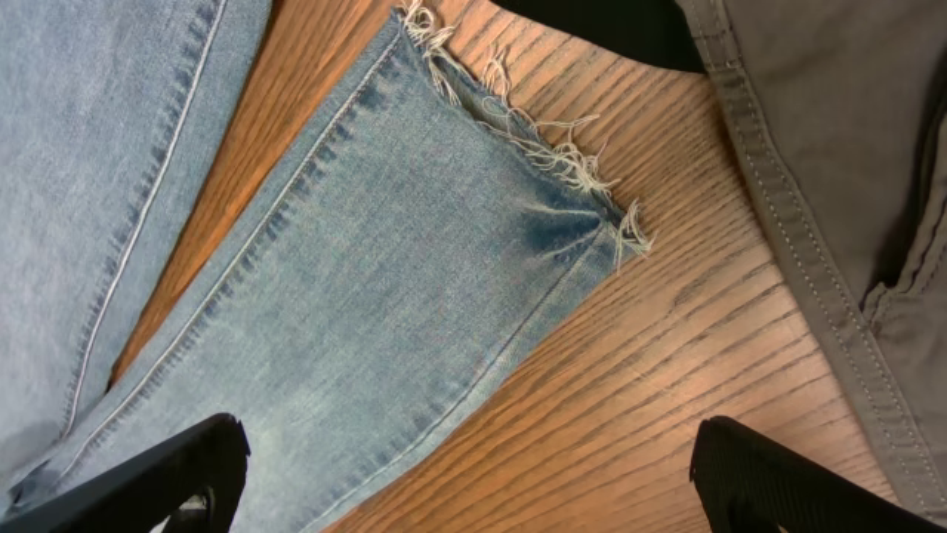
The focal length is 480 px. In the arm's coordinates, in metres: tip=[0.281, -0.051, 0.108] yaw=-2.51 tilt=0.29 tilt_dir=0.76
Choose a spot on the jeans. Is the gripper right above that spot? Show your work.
Jeans: pixel (419, 245)
Where the gripper would land: (552, 225)
Offset right in the image ≈ -0.060 m
Offset up in the image ≈ -0.017 m
Image right, in the arm's axes = (cos(yaw), sin(yaw)) = (cos(-2.51), sin(-2.51)) = (-0.807, -0.590)
Image up, in the arm's axes = (-sin(yaw), cos(yaw)) = (0.590, -0.807)
Move = offset right × image right + offset up × image up = -0.060 × (-0.807, -0.590) + (-0.017) × (0.590, -0.807) = (0.038, 0.049) m
Goal = tip + move = (0.281, -0.051) + (0.038, 0.049) = (0.319, -0.002) m
Distance to move = √(0.038² + 0.049²) = 0.062 m
Lined up (within 0.02 m)? 0.062 ≥ 0.02, so no
